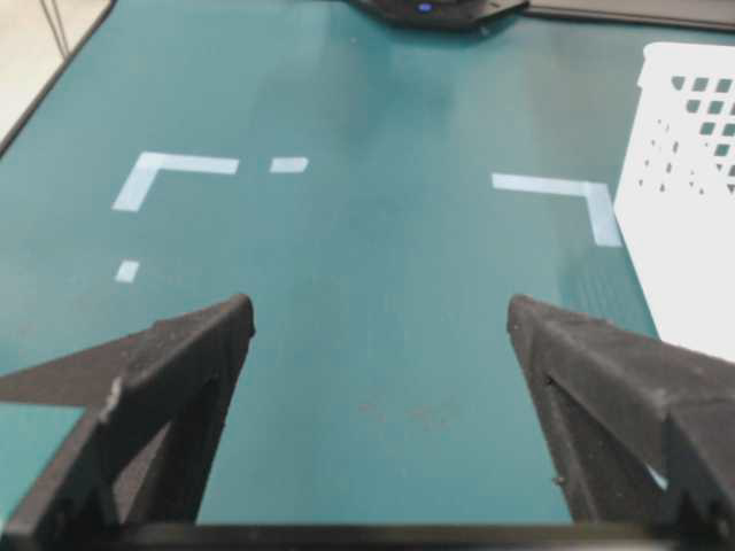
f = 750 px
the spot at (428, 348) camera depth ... 440 mm.
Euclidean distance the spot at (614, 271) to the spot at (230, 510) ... 293 mm.
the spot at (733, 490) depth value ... 76 mm.
